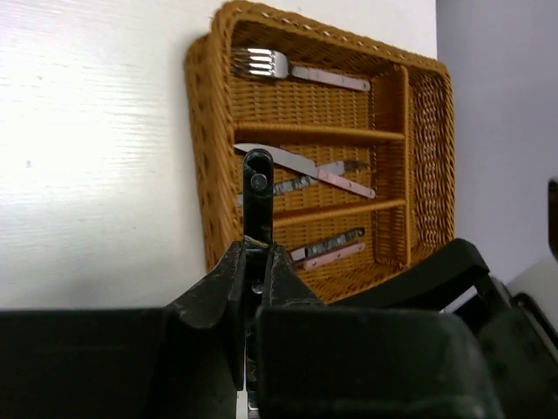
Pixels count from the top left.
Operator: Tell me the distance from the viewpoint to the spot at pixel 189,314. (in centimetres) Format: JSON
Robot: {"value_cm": 7.4}
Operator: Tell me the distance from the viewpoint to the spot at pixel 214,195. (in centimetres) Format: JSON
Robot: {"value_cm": 29.0}
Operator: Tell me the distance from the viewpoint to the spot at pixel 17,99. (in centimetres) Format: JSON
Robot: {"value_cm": 23.7}
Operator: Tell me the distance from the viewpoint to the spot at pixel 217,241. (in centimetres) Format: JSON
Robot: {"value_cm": 29.9}
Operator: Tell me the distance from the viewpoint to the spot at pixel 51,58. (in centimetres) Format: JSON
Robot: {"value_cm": 24.8}
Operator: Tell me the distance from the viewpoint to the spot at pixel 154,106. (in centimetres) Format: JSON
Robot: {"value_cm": 29.6}
